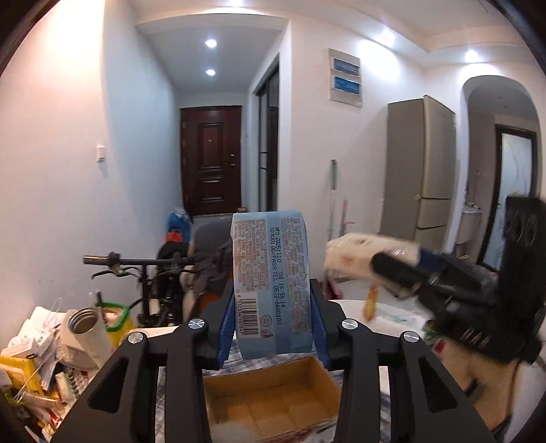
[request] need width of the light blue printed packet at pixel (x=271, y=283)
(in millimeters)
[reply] 39 millimeters
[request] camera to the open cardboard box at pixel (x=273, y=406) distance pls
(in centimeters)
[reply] 29.3 centimeters
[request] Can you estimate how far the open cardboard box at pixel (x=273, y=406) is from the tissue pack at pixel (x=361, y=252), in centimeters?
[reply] 35.3 centimeters
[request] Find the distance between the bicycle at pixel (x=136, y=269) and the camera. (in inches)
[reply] 25.3 inches
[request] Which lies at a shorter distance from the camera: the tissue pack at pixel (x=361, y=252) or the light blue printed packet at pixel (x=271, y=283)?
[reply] the light blue printed packet
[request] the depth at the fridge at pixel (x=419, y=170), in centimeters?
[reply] 129.0 centimeters
